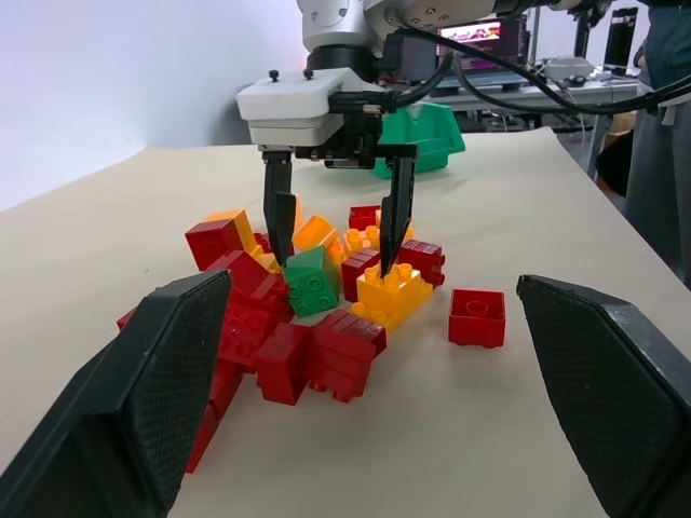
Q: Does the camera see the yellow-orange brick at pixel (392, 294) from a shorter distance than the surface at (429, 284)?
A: yes
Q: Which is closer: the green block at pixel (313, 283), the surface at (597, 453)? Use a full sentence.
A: In this photo, of the green block at pixel (313, 283) and the surface at (597, 453), the one closer to the camera is the surface at (597, 453).
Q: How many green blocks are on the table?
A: There is one green block on the table.
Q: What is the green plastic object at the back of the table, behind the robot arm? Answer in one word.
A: Bin
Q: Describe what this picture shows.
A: A robot arm's gripper reaches down into a pile of colourful toy bricks on a pale table, with a second gripper's dark fingers in the foreground and a plastic bin behind.
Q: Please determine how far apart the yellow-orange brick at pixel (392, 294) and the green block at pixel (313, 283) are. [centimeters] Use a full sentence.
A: The actual distance between the yellow-orange brick at pixel (392, 294) and the green block at pixel (313, 283) is close to 5.3 cm.
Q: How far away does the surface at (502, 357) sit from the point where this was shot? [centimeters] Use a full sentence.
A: The surface at (502, 357) has a depth from the camera of 24.5 cm.
